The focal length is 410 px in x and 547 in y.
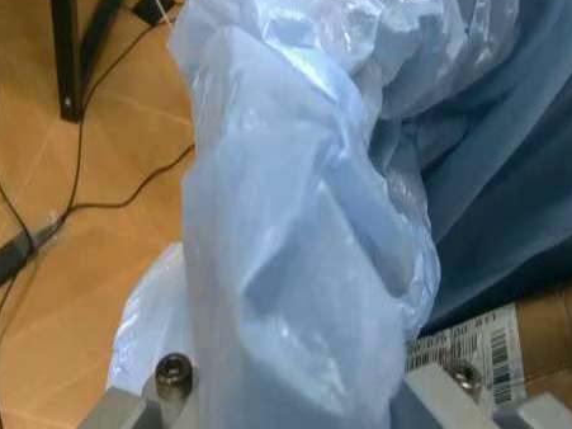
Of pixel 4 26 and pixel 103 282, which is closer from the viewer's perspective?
pixel 103 282

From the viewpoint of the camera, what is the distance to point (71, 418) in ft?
2.71

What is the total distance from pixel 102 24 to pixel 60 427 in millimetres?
975

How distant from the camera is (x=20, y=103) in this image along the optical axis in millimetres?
1172

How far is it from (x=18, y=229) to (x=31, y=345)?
0.814ft

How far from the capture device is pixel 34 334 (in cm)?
88.1

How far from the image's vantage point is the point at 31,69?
1.25 metres

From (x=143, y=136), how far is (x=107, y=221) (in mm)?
273

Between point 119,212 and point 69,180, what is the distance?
156mm

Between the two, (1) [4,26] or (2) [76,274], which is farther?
(1) [4,26]

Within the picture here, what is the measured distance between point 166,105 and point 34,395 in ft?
2.57

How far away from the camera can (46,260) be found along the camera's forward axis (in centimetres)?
97.0

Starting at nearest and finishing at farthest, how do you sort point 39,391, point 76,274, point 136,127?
point 39,391 → point 76,274 → point 136,127

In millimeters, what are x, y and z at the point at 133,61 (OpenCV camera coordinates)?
(-524, -393, 1407)

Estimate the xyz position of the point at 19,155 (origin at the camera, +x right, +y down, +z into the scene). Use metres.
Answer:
(-0.731, -0.122, 1.086)

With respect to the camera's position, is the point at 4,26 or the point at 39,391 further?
the point at 4,26

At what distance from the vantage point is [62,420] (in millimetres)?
818

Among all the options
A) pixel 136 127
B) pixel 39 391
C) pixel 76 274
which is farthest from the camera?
pixel 136 127

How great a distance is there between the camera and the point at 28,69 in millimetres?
1245

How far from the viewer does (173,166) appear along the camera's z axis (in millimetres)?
1241

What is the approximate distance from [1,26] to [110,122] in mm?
457

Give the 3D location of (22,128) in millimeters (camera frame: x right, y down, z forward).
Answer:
(-752, -184, 1132)

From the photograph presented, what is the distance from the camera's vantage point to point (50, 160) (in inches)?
43.76
